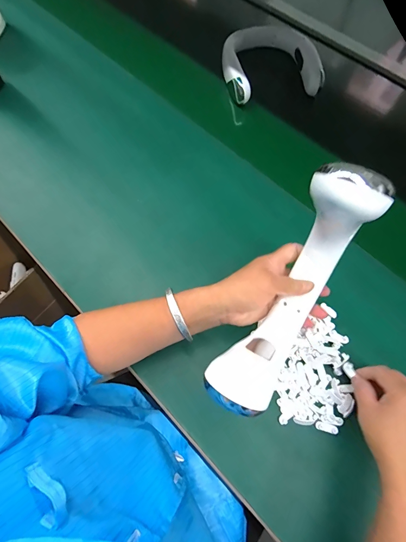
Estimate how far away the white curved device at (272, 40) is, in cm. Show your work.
Edges: (221, 66), (323, 66)
Actual size ~ 21.5 cm
Apparent size = 323 - 221 = 102 px
Focal length ~ 310 px
Depth = focal length * actual size / apparent size = 310 * 21.5 / 102 = 65.3 cm
